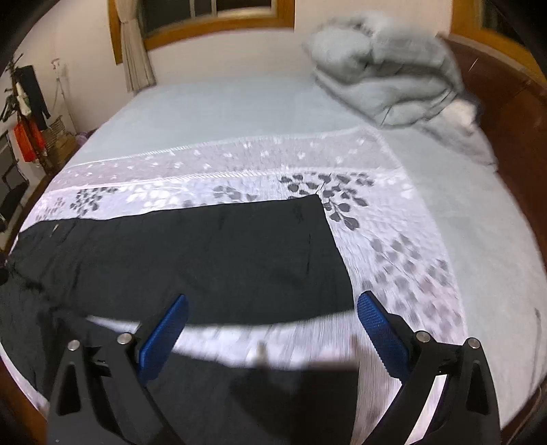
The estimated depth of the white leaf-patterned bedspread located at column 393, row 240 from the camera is 29.5 cm.
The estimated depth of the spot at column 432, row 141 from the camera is 50.6 cm.
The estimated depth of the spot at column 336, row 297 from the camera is 23.8 cm.
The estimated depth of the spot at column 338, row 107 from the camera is 64.2 cm.
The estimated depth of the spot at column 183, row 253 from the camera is 28.4 cm.
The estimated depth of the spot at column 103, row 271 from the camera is 26.1 cm.
